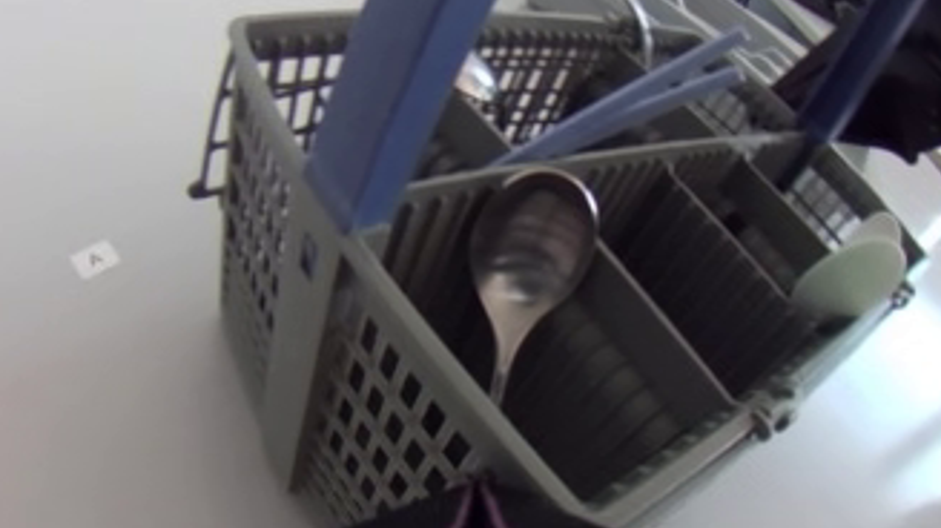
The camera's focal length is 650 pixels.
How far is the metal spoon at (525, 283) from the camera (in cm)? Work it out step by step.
Actual size ≈ 2.6 cm
Opposite edges: (472, 248), (558, 305)
Size in pixels = sqrt((558 - 472)^2 + (305 - 248)^2) = 103 px
Distance = focal length * actual size / size in pixels = 650 * 2.6 / 103 = 16.4 cm
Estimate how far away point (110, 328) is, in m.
0.212
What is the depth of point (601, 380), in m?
0.181
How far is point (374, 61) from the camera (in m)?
0.104
